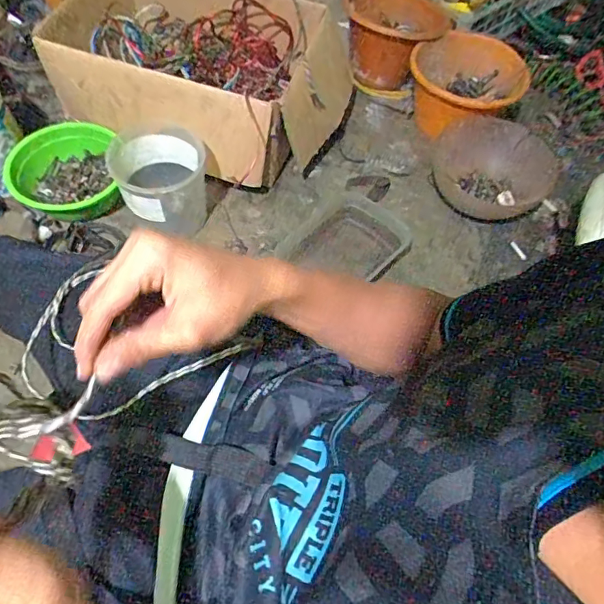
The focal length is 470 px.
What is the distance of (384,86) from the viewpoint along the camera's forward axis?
118.3 cm

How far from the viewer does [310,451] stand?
350 mm

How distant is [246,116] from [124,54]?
13.77 inches

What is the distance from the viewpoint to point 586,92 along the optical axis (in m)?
1.161

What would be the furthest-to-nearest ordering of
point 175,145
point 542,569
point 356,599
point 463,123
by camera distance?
point 463,123
point 175,145
point 356,599
point 542,569

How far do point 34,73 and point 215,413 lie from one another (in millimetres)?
989

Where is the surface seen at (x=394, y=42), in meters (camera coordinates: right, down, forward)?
(0.206, -0.580, 1.059)

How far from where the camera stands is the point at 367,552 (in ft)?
0.826

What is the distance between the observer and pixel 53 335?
1.679ft

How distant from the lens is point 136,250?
27.6 centimetres

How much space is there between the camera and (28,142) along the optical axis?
926mm

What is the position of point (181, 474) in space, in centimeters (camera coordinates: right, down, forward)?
(-10.1, 14.5, 40.0)

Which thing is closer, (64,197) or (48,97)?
(64,197)

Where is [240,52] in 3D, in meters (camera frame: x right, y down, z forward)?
(-0.133, -0.538, 1.022)

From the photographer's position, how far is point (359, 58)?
44.40 inches

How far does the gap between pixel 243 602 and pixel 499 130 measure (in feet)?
3.475

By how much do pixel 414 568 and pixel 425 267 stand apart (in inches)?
31.64

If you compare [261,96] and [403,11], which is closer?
[261,96]

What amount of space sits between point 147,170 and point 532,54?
0.990 meters

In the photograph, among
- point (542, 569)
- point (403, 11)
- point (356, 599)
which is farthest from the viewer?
point (403, 11)

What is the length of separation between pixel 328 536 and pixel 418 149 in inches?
37.68

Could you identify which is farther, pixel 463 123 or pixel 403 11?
pixel 403 11

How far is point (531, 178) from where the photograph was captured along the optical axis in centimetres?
109.7
